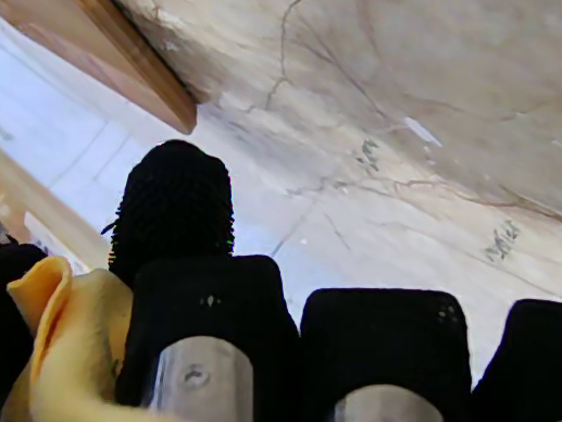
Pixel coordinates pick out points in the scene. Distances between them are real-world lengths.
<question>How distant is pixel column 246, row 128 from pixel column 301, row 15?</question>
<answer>roughly 15.6 centimeters</answer>
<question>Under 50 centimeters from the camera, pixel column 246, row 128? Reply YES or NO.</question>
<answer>YES</answer>
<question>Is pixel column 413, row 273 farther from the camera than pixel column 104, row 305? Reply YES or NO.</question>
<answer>YES</answer>
